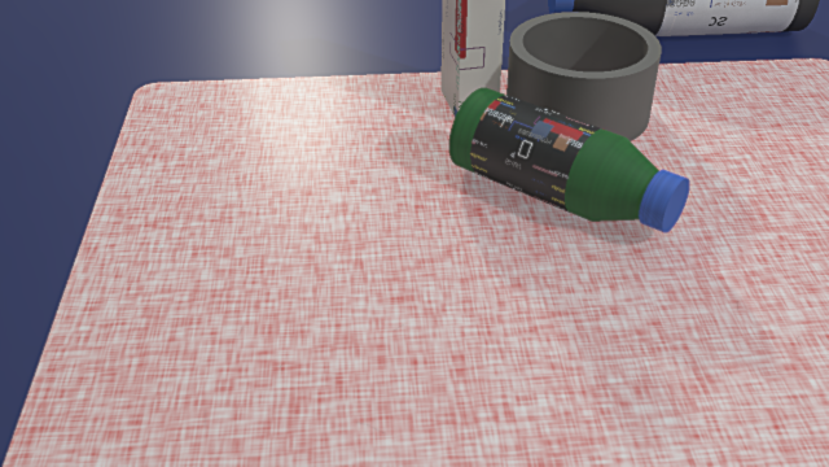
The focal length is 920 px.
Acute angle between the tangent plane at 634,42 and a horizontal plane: 90°
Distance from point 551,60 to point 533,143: 5.6 inches
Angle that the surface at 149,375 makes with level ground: 0°
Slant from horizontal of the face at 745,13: 79°
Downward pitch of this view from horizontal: 37°
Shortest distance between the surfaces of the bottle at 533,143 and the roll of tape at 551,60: 0.8 inches
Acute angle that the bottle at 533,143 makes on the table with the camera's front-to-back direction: 52°
